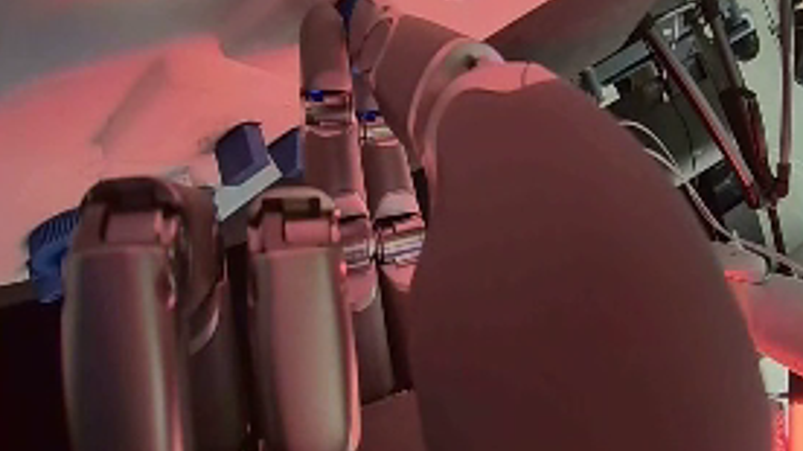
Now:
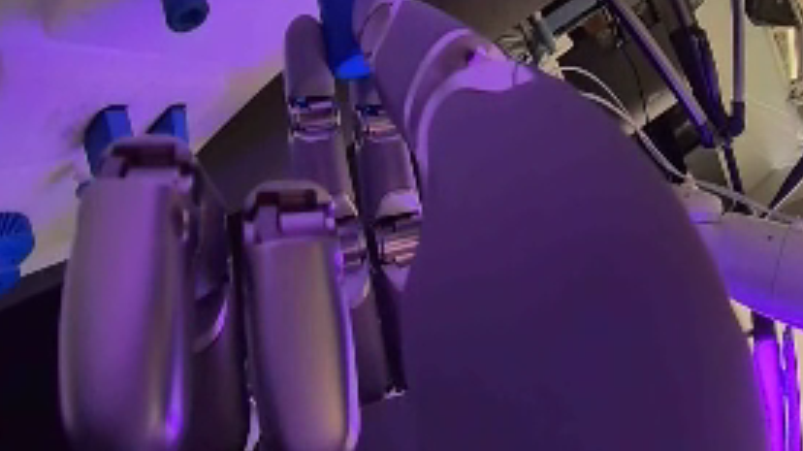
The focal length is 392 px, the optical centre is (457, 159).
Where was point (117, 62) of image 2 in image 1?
[268, 84]
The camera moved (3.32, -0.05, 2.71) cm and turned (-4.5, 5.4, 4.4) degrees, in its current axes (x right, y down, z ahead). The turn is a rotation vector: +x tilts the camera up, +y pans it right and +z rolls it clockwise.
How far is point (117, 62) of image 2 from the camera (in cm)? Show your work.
In image 1: (268, 84)
Lens distortion: too large to triangulate
Estimated depth ≈ 11.2 cm
